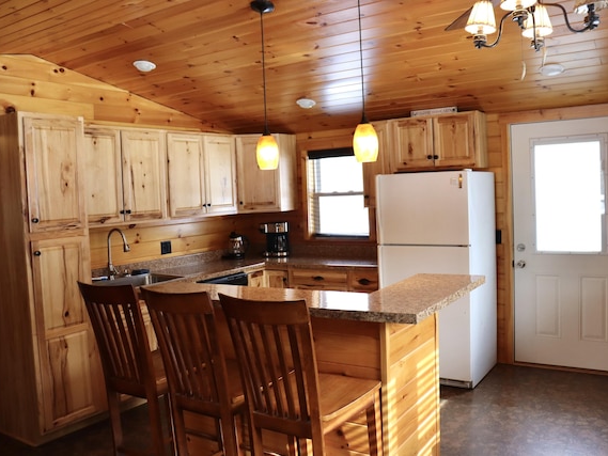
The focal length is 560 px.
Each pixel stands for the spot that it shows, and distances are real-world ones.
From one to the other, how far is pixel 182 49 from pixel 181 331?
2.25m

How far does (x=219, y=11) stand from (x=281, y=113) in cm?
174

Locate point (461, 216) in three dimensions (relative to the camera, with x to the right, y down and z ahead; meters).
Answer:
(1.12, -0.08, 3.98)

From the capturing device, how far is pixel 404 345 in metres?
2.42

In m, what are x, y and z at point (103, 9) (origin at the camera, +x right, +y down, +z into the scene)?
(-1.12, -1.22, 3.16)

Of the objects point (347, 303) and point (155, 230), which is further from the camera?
point (155, 230)

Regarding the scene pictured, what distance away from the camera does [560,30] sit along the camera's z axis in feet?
10.1

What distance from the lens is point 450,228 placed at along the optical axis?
404 centimetres

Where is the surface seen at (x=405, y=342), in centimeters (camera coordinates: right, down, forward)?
(44, 50, 243)

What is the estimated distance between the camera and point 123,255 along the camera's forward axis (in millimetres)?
4473

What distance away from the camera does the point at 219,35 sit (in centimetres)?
353

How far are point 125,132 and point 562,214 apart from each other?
335 cm

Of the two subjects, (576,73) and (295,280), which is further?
(295,280)

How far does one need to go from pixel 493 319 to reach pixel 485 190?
1039 millimetres

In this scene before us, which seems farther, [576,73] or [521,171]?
[521,171]

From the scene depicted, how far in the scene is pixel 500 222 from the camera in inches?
178

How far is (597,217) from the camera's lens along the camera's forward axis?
4.15m

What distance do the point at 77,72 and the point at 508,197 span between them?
11.2 ft

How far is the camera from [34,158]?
134 inches

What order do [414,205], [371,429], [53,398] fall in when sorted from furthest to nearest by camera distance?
[414,205] > [53,398] > [371,429]

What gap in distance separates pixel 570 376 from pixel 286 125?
3.14m

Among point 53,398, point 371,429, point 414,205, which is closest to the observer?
point 371,429

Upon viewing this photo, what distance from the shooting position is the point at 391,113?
4633 millimetres
